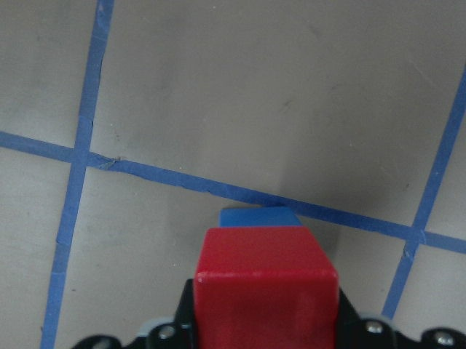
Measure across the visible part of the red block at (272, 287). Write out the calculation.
Actual size ≈ 5.1 cm
Edges: (194, 287), (338, 287)
Size in pixels = 338 − 194 = 144 px
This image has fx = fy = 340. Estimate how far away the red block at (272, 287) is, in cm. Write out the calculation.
Distance from the camera = focal length × actual size ÷ size in pixels = 340 × 5.1 ÷ 144 = 12.0 cm
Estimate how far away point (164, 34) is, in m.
0.21
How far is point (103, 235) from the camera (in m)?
0.23
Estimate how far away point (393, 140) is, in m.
0.23
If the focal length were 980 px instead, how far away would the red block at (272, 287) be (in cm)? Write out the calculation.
Distance from the camera = focal length × actual size ÷ size in pixels = 980 × 5.1 ÷ 144 = 34.7 cm
